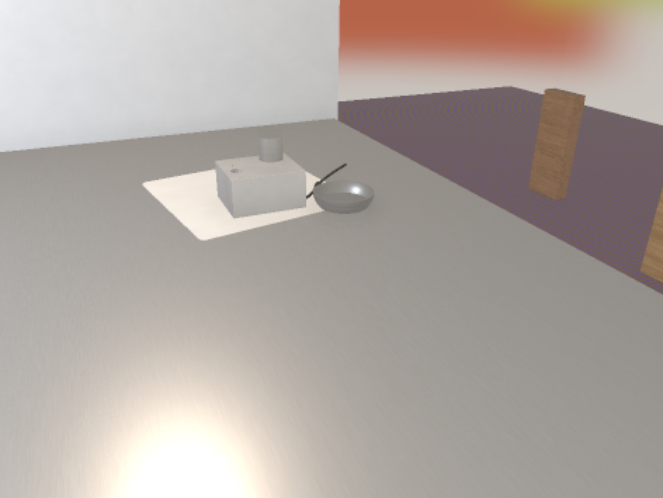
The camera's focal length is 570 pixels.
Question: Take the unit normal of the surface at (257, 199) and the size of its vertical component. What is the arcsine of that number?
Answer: 0 degrees.

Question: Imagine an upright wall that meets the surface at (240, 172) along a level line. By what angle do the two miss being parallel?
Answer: 89 degrees.

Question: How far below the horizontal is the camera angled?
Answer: 26 degrees.

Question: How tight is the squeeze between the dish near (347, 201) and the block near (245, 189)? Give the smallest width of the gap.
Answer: 1.5 centimeters.

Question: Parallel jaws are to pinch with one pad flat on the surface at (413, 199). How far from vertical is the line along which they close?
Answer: 0 degrees.

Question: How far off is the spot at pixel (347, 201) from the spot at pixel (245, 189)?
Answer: 20.6 centimeters.

